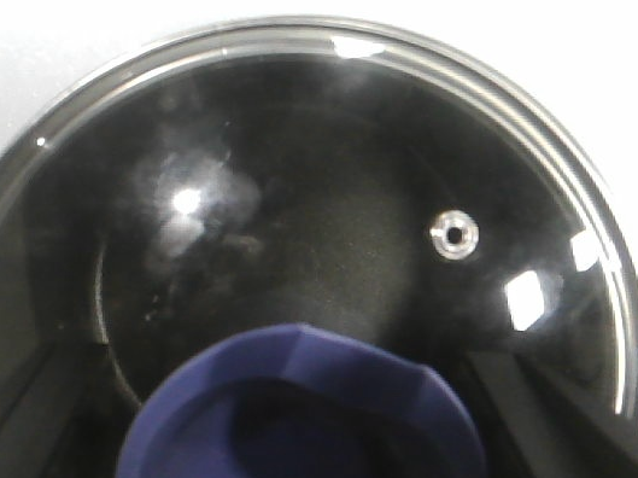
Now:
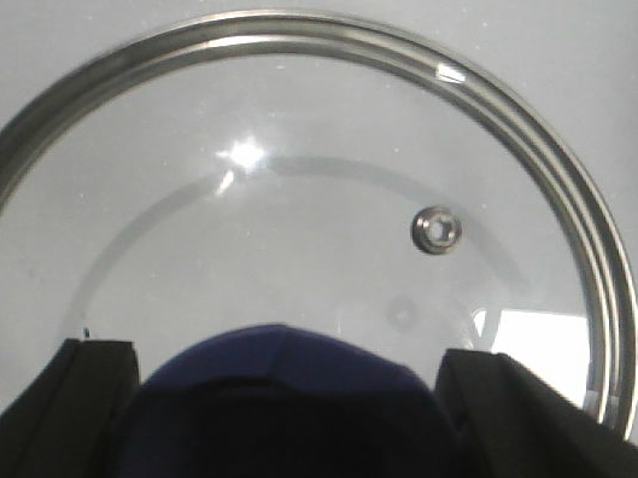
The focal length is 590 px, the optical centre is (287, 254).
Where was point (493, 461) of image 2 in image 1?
on the gripper
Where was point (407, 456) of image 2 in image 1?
on the gripper
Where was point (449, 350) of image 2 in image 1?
on the gripper
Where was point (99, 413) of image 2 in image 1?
on the gripper
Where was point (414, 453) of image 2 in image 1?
on the gripper
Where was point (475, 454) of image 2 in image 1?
on the gripper
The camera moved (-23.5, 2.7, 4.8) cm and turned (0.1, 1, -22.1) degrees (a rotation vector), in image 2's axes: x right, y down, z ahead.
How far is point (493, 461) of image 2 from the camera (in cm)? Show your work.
In image 1: it moves with the camera, so can't triangulate
Depth by eye ≈ 8.1 cm
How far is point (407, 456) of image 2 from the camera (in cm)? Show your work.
In image 1: it moves with the camera, so can't triangulate
Depth by eye ≈ 8.6 cm
